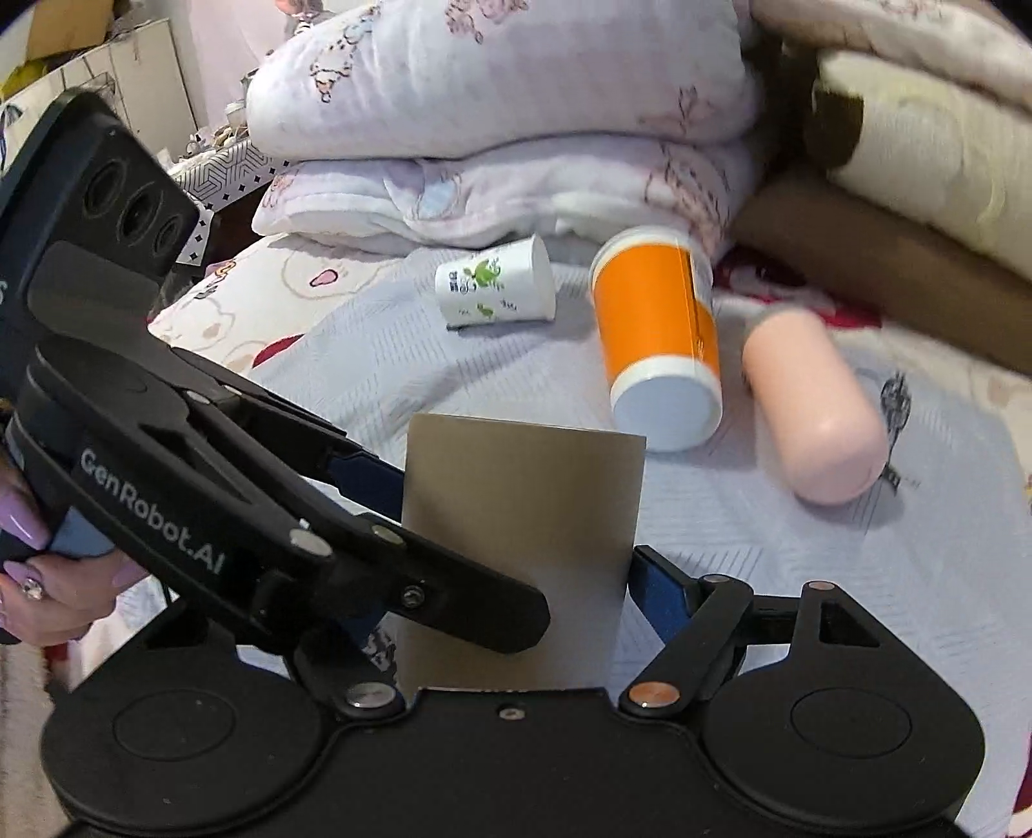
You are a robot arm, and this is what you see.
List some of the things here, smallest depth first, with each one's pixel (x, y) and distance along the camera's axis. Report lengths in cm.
1. pink bottle: [831, 441]; 18.8 cm
2. orange paper cup: [652, 286]; 25.8 cm
3. white paper cup: [515, 282]; 32.0 cm
4. folded white quilt: [436, 78]; 33.2 cm
5. folded white quilt: [592, 187]; 34.4 cm
6. white paper cup: [235, 113]; 111.2 cm

